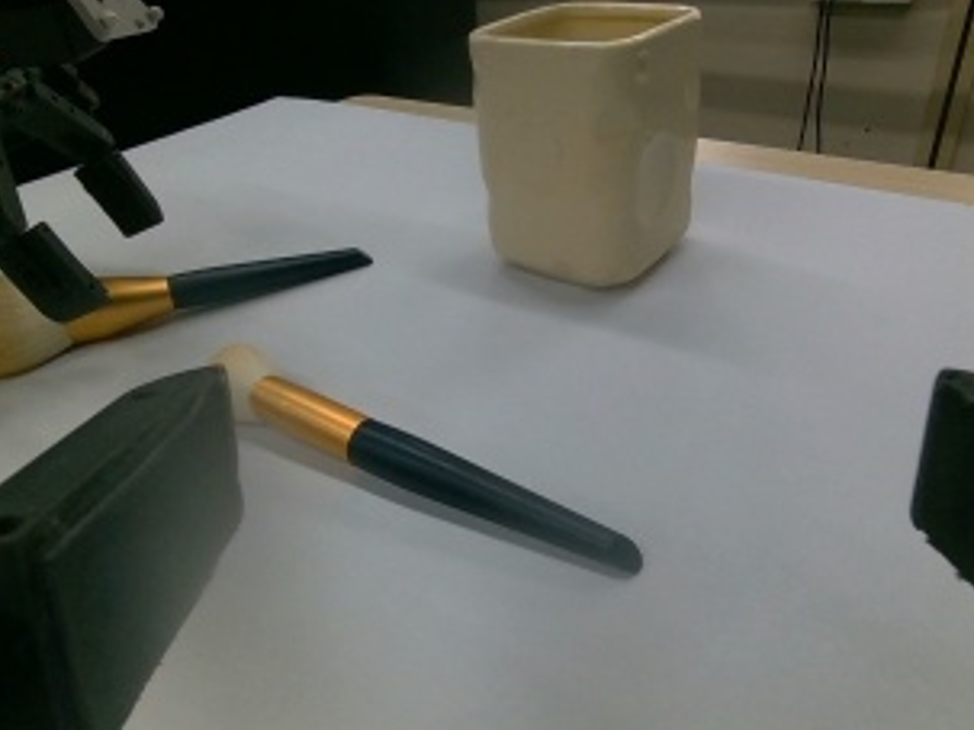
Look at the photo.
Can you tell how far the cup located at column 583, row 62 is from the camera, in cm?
roughly 26.0 cm
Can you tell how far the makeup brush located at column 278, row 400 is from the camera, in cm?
roughly 24.4 cm
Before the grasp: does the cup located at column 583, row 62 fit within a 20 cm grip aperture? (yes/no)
yes
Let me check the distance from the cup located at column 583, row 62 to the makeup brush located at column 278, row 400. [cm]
roughly 16.6 cm
